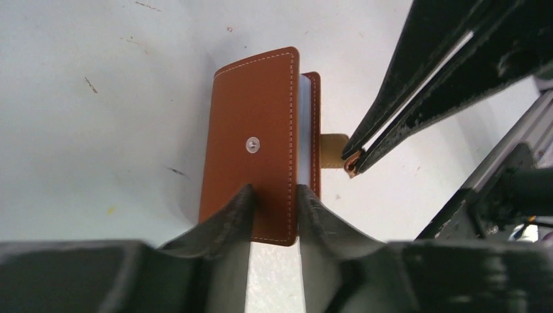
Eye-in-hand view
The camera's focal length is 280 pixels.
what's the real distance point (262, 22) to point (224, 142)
12.2cm
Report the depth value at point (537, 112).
47.2cm
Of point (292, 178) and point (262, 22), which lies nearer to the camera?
point (292, 178)
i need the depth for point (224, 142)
16.5cm
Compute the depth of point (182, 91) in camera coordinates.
19.0cm
